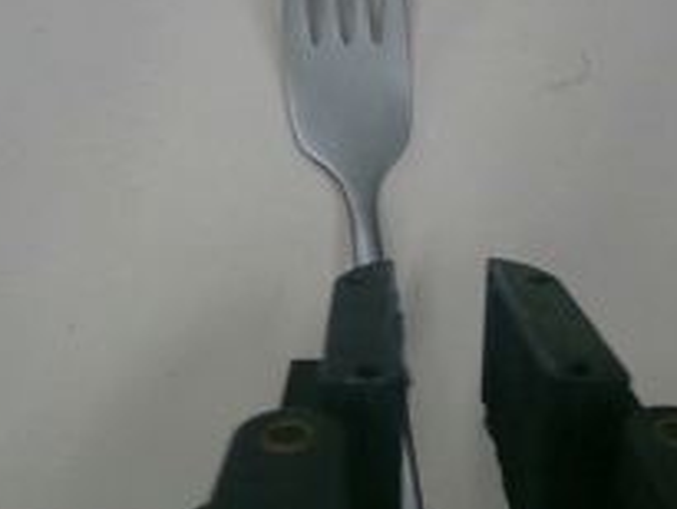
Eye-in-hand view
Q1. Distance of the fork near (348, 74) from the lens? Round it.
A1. It's about 14 centimeters away.

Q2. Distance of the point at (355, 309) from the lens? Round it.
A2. It's about 9 centimeters away.

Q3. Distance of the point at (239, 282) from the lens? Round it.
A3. It's about 13 centimeters away.

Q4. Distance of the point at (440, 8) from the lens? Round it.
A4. It's about 15 centimeters away.

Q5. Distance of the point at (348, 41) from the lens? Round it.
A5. It's about 14 centimeters away.

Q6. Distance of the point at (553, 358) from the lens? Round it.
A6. It's about 8 centimeters away.

